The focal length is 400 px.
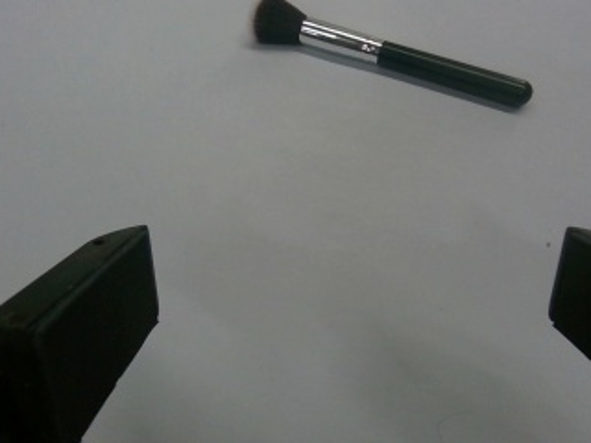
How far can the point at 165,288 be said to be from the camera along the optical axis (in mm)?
171

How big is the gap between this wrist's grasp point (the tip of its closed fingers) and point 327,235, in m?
0.059

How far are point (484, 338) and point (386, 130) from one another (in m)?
0.102

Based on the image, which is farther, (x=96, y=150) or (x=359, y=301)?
(x=96, y=150)

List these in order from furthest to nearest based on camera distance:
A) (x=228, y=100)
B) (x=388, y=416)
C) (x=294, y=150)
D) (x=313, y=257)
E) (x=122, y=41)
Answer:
(x=122, y=41), (x=228, y=100), (x=294, y=150), (x=313, y=257), (x=388, y=416)

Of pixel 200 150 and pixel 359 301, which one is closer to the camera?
pixel 359 301

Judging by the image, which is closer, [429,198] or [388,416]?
[388,416]

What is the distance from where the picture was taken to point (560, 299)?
0.288ft

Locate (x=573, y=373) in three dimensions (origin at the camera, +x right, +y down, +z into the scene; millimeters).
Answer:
(97, 53, 135)

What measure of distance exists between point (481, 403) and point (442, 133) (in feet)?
0.381

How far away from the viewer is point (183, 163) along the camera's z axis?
19.9 centimetres

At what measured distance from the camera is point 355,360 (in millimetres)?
147

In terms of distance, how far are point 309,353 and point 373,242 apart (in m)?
0.052

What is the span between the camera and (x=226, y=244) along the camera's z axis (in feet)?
0.578

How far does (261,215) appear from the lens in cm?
18.0

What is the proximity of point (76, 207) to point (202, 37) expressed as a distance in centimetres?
12.2

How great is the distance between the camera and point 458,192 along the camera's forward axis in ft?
0.561

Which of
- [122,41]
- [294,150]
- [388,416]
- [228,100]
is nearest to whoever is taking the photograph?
[388,416]

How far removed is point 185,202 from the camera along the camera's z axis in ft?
0.619

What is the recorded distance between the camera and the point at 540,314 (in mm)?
145

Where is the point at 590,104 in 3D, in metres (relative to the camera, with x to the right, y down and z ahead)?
(0.139, -0.055, 0.181)

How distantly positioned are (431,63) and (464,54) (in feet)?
0.092

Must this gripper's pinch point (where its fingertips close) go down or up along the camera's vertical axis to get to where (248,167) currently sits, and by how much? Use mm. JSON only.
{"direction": "up", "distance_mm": 32}

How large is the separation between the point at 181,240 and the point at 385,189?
0.093 meters

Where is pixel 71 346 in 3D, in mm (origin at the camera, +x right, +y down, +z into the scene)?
(-35, 19, 64)

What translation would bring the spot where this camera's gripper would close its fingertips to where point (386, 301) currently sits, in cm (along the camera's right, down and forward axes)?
(2.2, 2.5, 4.3)

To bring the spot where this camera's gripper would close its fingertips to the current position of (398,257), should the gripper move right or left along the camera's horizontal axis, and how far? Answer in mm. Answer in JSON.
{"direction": "right", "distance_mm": 28}
